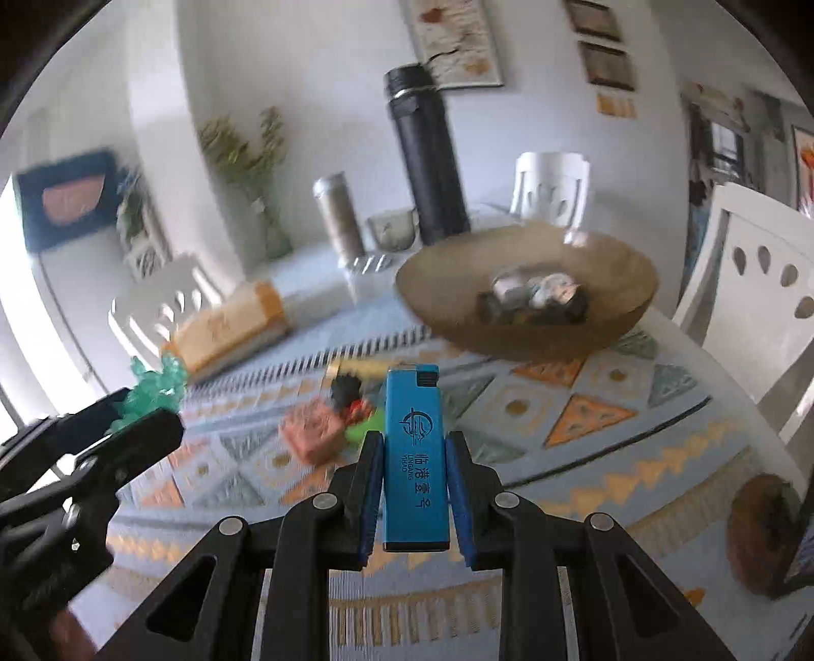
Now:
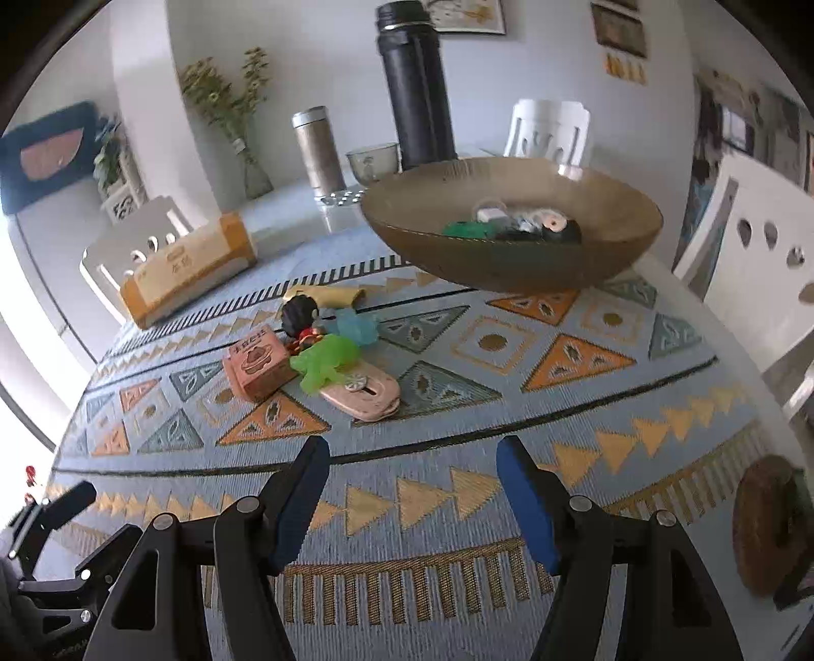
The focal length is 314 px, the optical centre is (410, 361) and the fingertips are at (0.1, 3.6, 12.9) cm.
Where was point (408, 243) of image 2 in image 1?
[441, 327]
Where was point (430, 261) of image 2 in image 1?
[463, 343]
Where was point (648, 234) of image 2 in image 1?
[647, 297]
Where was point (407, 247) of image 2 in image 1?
[440, 329]
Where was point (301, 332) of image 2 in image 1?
[351, 405]
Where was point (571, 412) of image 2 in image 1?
[584, 461]
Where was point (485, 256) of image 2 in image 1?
[507, 335]
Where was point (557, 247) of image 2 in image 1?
[569, 325]
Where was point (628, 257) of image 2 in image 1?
[630, 321]
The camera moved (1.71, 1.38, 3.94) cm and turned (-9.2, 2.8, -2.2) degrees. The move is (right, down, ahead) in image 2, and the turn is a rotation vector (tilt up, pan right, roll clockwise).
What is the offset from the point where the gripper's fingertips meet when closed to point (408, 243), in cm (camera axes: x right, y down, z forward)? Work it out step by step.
In image 1: (441, 327)
Lens distortion: too large to triangulate
Depth by eye ≈ 18.9 cm
Right of the camera ≈ -0.1 cm
Down from the camera ≈ -7.4 cm
From the fingertips = (right, down, depth) − fingertips = (-0.1, -7.4, 18.9) − (0.1, 3.6, 12.9) = (-0.2, -11.0, 6.0) cm
Would the fingertips close on that exact spot? no
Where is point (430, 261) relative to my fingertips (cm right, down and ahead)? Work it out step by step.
In image 1: (463, 343)
Lens distortion: too large to triangulate
Depth by eye ≈ 19.9 cm
Right of the camera ≈ 1.3 cm
Down from the camera ≈ -6.6 cm
From the fingertips = (right, down, depth) − fingertips = (1.3, -6.6, 19.9) − (0.1, 3.6, 12.9) = (1.2, -10.2, 7.0) cm
Would the fingertips close on that exact spot? no
